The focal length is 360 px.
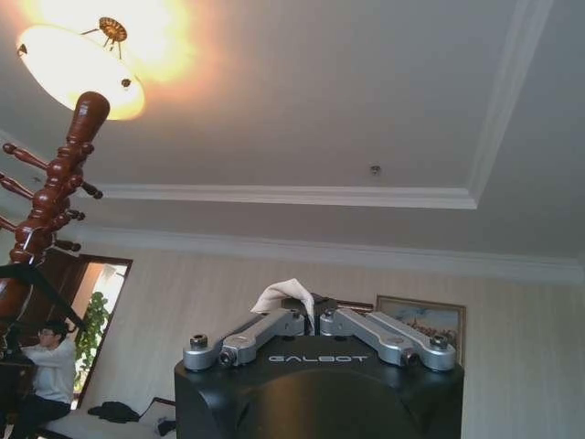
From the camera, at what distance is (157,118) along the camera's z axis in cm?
256.7

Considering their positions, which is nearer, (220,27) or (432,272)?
(220,27)

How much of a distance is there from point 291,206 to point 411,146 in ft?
4.062

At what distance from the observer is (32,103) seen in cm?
269.1

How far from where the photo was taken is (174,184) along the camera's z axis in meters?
3.553

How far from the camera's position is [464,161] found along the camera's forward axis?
239.0cm

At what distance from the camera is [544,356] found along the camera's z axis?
2.987m

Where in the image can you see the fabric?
[291,286]

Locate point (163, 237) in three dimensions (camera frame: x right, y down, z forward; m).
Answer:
(-1.650, 0.203, 4.742)

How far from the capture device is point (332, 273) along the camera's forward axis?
384.4 cm

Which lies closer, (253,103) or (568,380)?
(253,103)

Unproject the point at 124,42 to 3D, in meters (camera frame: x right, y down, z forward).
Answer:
(-0.901, -0.994, 1.965)

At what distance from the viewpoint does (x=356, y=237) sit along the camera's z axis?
3.638 meters

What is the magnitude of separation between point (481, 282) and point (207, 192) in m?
2.758

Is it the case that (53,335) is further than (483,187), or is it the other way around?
(53,335)

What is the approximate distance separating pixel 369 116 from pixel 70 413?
375.3 cm

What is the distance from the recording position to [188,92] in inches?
88.72

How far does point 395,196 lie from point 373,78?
48.03 inches
